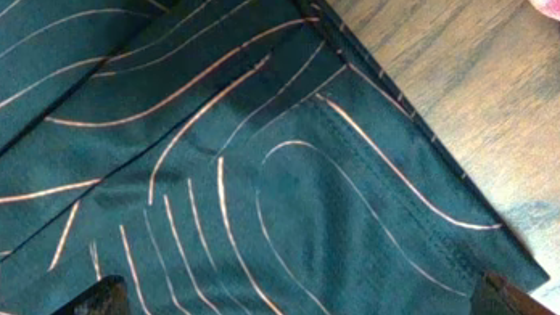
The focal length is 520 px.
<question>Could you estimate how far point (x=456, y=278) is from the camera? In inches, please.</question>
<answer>6.7in</answer>
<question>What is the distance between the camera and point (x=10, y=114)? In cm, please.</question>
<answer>15.7cm</answer>
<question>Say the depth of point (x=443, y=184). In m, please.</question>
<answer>0.162m</answer>
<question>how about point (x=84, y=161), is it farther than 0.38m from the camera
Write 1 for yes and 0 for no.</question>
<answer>0</answer>
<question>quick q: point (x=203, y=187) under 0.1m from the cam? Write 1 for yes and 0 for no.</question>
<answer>0</answer>
